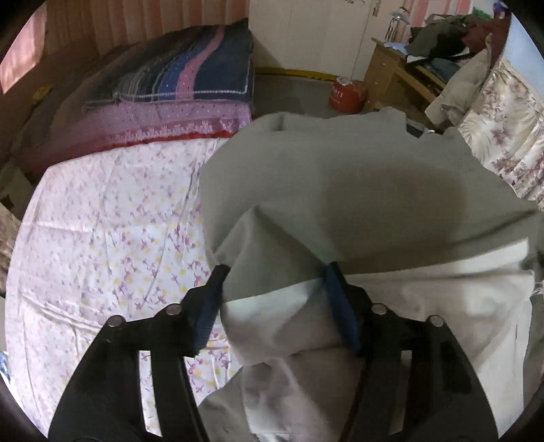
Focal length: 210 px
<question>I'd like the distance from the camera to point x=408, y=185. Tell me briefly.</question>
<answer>Point x=408, y=185 lies at roughly 13.2 cm from the camera.</answer>
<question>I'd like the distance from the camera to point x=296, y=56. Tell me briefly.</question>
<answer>Point x=296, y=56 lies at roughly 172.8 cm from the camera.</answer>
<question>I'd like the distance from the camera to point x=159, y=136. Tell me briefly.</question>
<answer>Point x=159, y=136 lies at roughly 93.9 cm from the camera.</answer>
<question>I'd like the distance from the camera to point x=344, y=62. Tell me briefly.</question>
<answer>Point x=344, y=62 lies at roughly 175.3 cm from the camera.</answer>
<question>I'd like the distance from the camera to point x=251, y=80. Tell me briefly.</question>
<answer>Point x=251, y=80 lies at roughly 80.1 cm from the camera.</answer>
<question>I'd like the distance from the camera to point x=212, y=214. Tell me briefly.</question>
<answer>Point x=212, y=214 lies at roughly 12.6 cm from the camera.</answer>
